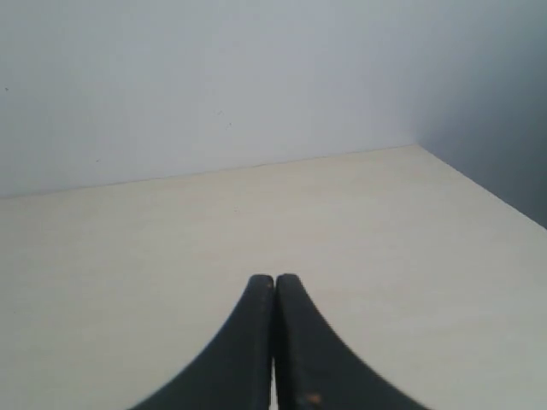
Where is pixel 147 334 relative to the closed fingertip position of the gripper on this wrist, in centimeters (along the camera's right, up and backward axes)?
(-11.5, -10.4, -27.2)

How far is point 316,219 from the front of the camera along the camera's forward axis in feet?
1.826

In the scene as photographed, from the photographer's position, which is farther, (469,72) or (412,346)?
(469,72)

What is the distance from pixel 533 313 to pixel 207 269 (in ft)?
1.075

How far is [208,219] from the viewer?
1.866 ft

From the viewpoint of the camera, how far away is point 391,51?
0.646m

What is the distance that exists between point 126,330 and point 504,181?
29.66 inches

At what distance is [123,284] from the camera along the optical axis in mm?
458

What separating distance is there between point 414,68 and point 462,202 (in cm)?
22.8

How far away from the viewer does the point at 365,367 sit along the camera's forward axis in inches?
2.91

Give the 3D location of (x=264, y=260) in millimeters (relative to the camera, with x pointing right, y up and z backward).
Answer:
(-9, -83, -483)

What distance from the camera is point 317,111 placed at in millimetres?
676

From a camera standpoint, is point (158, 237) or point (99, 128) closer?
point (158, 237)

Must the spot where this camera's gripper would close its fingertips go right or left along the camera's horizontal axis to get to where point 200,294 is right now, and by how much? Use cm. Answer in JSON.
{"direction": "left", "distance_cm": 7.4}

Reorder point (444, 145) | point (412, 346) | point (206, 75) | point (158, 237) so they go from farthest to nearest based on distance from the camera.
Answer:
point (444, 145) → point (206, 75) → point (158, 237) → point (412, 346)

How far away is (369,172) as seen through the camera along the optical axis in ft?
2.212

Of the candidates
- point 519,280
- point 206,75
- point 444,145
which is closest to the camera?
point 519,280

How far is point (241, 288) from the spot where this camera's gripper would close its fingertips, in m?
0.333

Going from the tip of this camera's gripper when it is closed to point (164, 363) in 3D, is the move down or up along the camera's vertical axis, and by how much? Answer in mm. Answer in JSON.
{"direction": "down", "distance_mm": 118}

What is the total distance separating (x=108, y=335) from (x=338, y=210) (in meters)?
0.320

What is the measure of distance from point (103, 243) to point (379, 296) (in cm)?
33.7

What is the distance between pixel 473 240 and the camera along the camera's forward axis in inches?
19.78

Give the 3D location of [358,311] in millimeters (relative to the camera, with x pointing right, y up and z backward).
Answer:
(83, -119, -406)

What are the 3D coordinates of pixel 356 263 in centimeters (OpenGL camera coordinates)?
(9.4, -8.4, -47.1)

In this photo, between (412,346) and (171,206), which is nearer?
(412,346)

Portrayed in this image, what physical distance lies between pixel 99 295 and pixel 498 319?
39.2cm

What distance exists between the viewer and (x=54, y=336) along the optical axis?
395 millimetres
